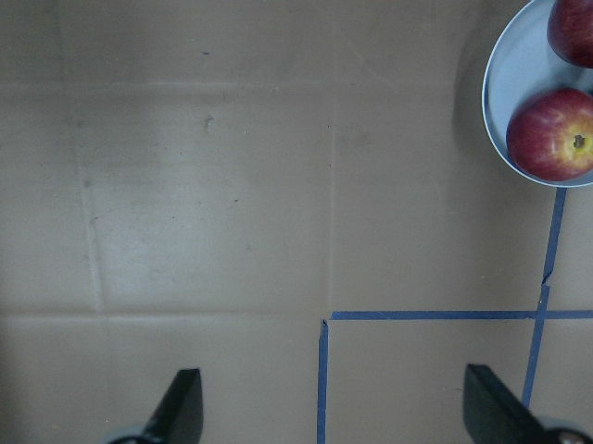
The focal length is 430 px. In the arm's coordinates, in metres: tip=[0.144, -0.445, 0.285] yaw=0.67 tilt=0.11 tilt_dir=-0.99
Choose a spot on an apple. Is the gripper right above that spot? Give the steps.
Apple: pixel (550, 125)
Going straight down, the gripper lands at: (313, 222)
Error right in the image ≈ 0.193 m
Error up in the image ≈ 0.094 m
Image right, in the arm's axes = (cos(yaw), sin(yaw)) = (cos(0.67), sin(0.67)) = (0.784, 0.621)
Image up, in the arm's axes = (-sin(yaw), cos(yaw)) = (-0.621, 0.784)
Move = error right × image right + error up × image up = 0.193 × (0.784, 0.621) + 0.094 × (-0.621, 0.784) = (0.093, 0.194) m
Target = tip + move = (0.144, -0.445) + (0.093, 0.194) = (0.237, -0.251) m
Distance to move = √(0.093² + 0.194²) = 0.215 m
Lined up (within 0.02 m)? 0.215 ≥ 0.02, so no
